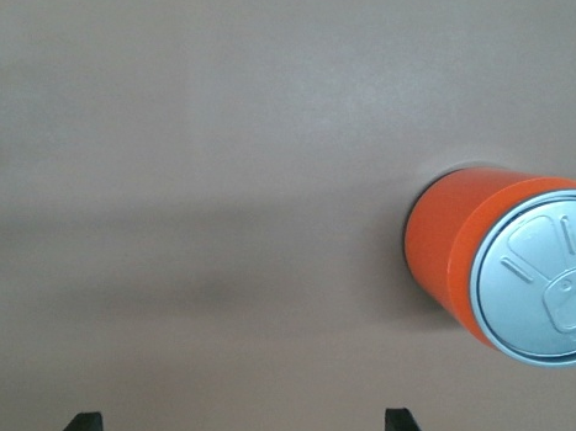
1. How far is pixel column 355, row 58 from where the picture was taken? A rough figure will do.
58 centimetres.
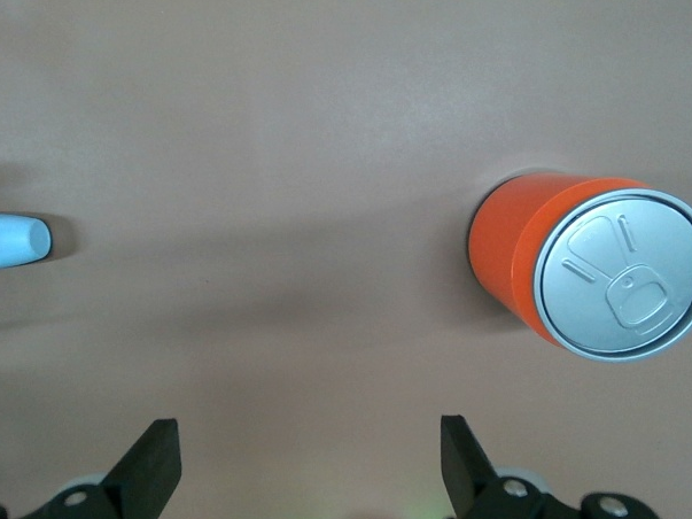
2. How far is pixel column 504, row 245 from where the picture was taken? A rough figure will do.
47 centimetres.
